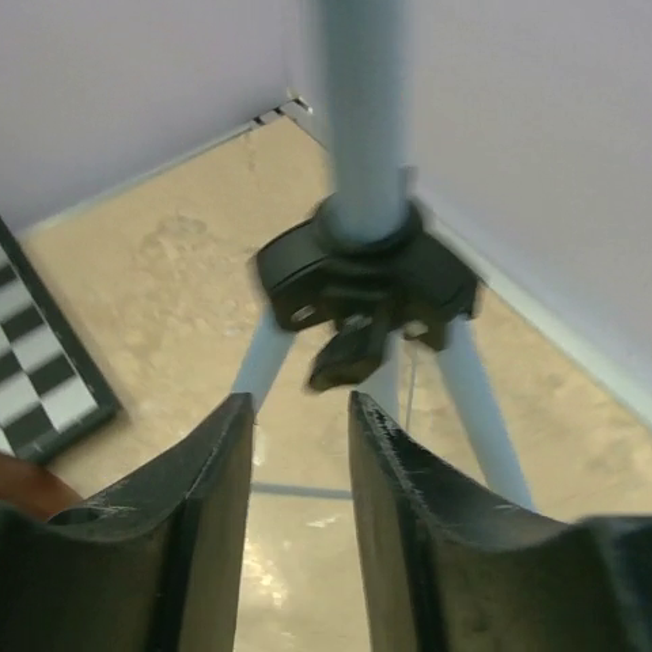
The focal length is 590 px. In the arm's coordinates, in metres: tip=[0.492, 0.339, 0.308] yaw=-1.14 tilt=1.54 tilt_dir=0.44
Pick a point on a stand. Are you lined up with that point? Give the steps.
Stand: pixel (357, 272)
Where the gripper would land if lowered straight down: below the picture
Gap right in the picture ≈ 0.019 m
Gap up in the picture ≈ 0.033 m
Picture right, in the arm's axes = (cos(yaw), sin(yaw)) = (cos(-1.14), sin(-1.14)) = (0.418, -0.909)
Picture up, in the arm's axes = (-sin(yaw), cos(yaw)) = (0.909, 0.418)
Move = gap right × picture right + gap up × picture up = 0.019 × (0.418, -0.909) + 0.033 × (0.909, 0.418) = (0.038, -0.003) m
Target = tip + move = (0.492, 0.339) + (0.038, -0.003) = (0.530, 0.336) m
Length of the move = √(0.038² + (-0.003)²) = 0.038 m
Lined up (within 0.02 m)? 0.038 ≥ 0.02, so no
